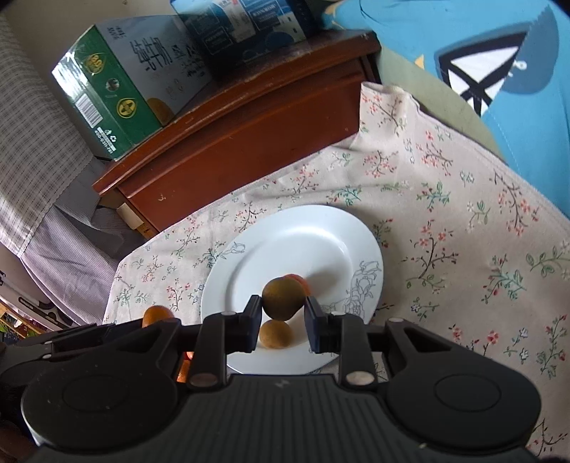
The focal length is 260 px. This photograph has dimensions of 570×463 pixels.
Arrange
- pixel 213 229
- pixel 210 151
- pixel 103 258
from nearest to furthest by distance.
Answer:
pixel 210 151 → pixel 213 229 → pixel 103 258

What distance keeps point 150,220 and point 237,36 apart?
0.416 metres

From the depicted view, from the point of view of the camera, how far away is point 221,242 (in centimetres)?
38.0

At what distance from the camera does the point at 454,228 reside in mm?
228

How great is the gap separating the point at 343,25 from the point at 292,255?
38.2cm

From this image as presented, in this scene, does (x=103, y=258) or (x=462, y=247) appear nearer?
(x=462, y=247)

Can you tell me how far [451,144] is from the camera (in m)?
0.200

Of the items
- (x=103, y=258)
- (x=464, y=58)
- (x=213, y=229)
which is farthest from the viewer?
(x=103, y=258)

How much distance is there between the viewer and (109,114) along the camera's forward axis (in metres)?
0.290

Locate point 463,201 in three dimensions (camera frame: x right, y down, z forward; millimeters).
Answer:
(185, -39, 222)

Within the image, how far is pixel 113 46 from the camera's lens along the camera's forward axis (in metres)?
0.226

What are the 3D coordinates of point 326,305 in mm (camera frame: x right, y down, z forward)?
(43, 62, 242)

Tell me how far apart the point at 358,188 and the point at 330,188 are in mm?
42

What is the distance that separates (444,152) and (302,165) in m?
0.226

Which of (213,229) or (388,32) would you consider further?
(213,229)

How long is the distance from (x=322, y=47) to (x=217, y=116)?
0.165 m

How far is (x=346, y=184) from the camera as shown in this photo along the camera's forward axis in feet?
1.117

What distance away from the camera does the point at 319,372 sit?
0.675 feet

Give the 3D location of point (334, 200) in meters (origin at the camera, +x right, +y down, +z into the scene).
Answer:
(0.066, -0.048, 0.322)

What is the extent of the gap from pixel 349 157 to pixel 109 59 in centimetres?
36.7

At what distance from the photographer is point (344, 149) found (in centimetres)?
36.7

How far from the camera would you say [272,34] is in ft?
1.341

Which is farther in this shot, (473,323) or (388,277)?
(388,277)
